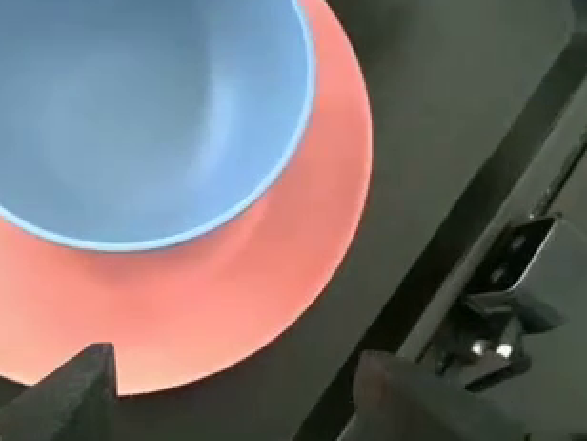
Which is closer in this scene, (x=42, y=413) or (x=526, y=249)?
(x=42, y=413)

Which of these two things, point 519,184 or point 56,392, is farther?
point 519,184

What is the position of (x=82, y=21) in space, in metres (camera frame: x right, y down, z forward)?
(-0.098, -0.093, 0.281)

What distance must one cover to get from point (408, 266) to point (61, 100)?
18.6 centimetres

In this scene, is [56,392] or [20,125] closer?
[56,392]

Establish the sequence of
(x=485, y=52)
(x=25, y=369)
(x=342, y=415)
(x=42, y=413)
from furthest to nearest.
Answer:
(x=485, y=52), (x=342, y=415), (x=25, y=369), (x=42, y=413)

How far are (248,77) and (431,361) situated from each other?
15.6 cm

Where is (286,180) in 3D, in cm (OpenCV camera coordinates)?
(-0.4, -1.8, 29.2)

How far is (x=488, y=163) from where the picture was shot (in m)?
0.34

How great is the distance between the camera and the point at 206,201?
0.876 ft

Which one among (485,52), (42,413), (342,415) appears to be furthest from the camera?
(485,52)

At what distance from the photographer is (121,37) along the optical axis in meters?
0.29

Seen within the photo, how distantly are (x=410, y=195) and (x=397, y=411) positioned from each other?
245 mm

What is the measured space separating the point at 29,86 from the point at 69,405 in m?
0.23

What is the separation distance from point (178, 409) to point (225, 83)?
154 millimetres

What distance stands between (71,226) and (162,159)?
59 millimetres

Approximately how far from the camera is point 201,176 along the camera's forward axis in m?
0.28

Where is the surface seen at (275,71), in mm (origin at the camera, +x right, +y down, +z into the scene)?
(-9, -62, 266)

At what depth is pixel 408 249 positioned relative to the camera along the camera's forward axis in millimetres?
319

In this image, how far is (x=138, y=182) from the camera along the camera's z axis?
28.4 centimetres

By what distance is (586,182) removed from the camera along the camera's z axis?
13.38 inches

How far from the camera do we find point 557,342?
1.048 ft

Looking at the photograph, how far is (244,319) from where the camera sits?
26.9 centimetres
